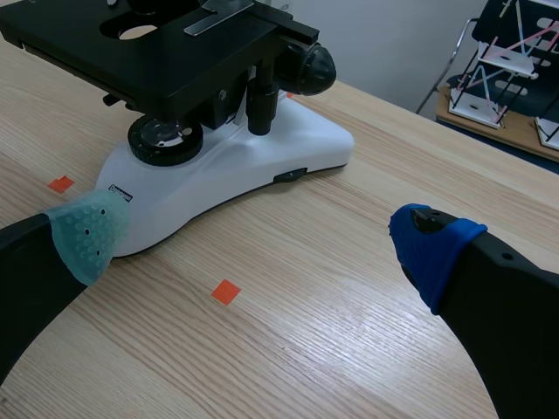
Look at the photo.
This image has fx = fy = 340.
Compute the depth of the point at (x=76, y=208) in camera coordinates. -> I'd estimate 0.094 meters.
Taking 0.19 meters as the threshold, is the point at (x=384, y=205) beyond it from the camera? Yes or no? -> Yes.
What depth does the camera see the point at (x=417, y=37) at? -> 1.234 meters or so.
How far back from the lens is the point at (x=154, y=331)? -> Depth: 0.278 meters.
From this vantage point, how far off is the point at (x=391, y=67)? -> Around 1.339 meters.
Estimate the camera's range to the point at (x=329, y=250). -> The depth is 0.351 meters.
